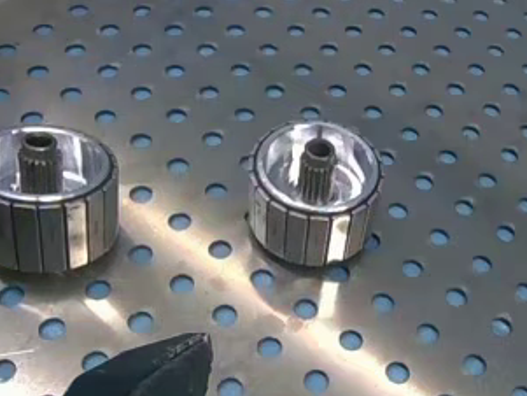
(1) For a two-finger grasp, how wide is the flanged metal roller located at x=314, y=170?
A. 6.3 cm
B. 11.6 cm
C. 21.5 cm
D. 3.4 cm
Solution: D
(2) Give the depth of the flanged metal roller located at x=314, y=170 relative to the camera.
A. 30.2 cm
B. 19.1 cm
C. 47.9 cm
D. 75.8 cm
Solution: B
